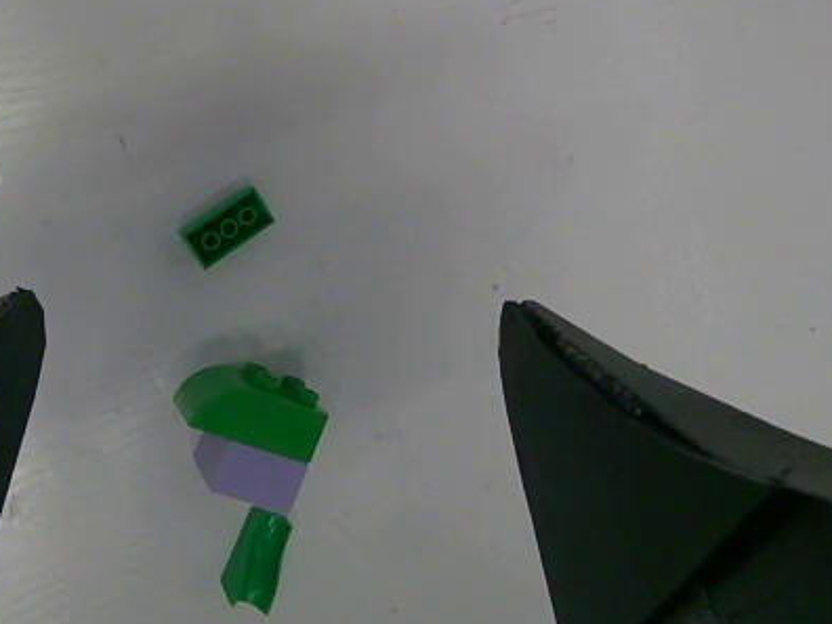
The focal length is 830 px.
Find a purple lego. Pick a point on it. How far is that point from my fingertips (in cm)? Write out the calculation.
Where the fingertips would meet: pixel (269, 313), depth ≈ 14.9 cm
Purple lego: pixel (259, 477), depth ≈ 28.8 cm
Ahead = object depth - fingertip depth = 28.8 - 14.9 = 13.9 cm
Right of the fingertips ≈ -0.9 cm
Down from the fingertips ≈ 7.4 cm
Total distance = sqrt(ahead^2 + right^2 + down^2) = sqrt(13.9^2 + (-0.9)^2 + 7.4^2) = 15.8 cm
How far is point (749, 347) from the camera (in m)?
0.39
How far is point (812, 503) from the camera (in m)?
0.06
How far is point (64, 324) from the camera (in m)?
0.29
